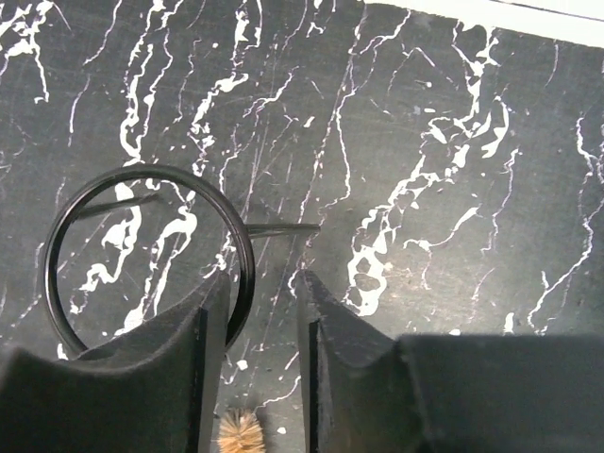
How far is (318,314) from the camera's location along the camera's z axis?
0.097 metres

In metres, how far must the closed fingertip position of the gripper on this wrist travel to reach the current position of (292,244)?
0.121

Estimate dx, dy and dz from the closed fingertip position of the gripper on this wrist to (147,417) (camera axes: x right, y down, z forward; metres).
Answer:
(-0.007, 0.008, -0.091)

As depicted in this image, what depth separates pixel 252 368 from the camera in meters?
0.265

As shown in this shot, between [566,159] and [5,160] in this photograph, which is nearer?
[566,159]

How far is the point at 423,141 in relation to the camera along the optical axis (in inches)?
10.47

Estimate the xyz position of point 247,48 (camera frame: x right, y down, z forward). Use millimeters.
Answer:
(-37, -122, 279)

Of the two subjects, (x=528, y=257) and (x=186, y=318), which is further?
(x=528, y=257)

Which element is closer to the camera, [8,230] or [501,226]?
[501,226]

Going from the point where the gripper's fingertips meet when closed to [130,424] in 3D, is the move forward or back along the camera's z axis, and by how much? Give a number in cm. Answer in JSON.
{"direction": "back", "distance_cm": 9.4}

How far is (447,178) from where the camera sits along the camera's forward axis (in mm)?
263

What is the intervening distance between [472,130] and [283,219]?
132 millimetres

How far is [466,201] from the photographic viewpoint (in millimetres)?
261

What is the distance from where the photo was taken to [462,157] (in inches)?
10.37

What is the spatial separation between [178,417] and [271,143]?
0.722ft

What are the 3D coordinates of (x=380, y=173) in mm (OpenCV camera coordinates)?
(50, -34, 267)

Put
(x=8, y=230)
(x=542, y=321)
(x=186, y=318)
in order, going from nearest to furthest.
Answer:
(x=186, y=318), (x=542, y=321), (x=8, y=230)

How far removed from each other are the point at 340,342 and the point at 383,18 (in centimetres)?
25.6

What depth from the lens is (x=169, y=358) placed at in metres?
0.070

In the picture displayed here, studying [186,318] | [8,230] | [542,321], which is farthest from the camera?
[8,230]

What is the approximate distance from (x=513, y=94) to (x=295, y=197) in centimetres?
15.2

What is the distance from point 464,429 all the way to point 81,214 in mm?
303

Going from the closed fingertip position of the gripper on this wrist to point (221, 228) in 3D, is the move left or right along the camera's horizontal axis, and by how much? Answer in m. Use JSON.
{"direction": "left", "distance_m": 0.039}

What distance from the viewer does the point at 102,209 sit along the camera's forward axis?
0.919 feet

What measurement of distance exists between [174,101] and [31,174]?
11.8cm

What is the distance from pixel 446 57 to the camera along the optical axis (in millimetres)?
268

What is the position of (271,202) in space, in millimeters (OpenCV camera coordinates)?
(-21, -16, 271)
